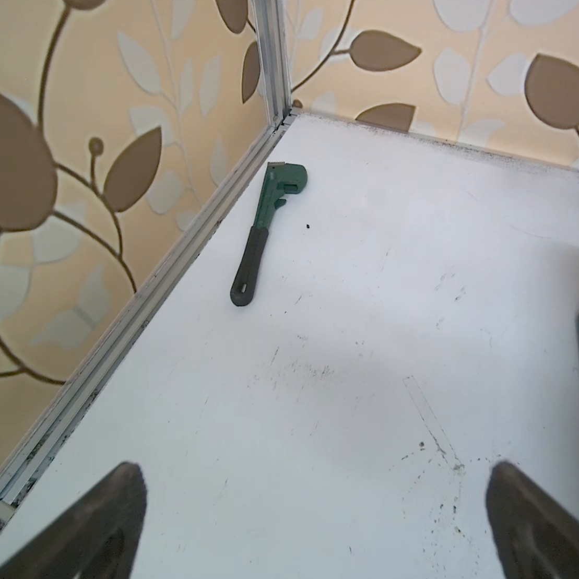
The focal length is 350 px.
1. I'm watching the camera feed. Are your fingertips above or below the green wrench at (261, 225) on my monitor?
below
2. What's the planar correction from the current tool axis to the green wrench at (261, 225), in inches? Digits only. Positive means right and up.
[-2.6, -2.0]
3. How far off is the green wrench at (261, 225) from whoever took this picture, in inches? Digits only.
17.6
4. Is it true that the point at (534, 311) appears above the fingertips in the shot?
yes
